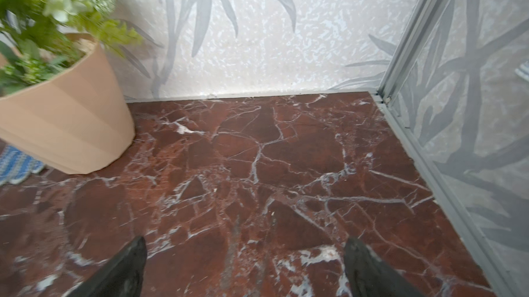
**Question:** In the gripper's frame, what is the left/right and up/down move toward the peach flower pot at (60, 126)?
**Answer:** 10.6 in left / 1.3 in down.

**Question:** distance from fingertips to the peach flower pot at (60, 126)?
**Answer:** 13.2 in.

